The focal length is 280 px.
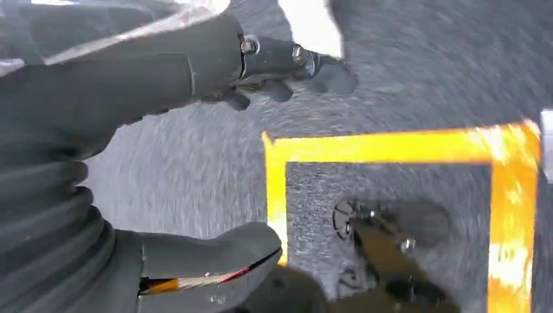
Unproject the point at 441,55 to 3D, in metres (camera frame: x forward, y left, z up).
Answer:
(0.300, -0.173, 0.111)

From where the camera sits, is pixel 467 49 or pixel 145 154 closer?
pixel 467 49

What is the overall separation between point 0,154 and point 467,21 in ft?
1.209

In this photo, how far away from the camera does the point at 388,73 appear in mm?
326

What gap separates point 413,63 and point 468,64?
0.174ft

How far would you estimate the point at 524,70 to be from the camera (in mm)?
271

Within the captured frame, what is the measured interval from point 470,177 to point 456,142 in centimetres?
4.1

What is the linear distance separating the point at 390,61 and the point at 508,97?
12.2 cm

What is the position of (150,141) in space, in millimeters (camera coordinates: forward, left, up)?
(524, 247, 30)

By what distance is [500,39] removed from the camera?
277mm

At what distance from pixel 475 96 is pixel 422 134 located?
0.063 metres

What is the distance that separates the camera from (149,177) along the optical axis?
0.536m

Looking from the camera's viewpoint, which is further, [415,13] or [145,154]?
[145,154]

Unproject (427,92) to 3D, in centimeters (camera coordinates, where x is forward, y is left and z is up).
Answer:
(31.0, -16.3, 7.3)

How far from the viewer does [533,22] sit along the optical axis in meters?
0.265

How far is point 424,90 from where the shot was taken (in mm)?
311

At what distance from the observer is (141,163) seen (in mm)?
541

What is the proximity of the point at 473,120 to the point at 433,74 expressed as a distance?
6.5 cm

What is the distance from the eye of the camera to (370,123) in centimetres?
34.1

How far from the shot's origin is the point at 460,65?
0.293m
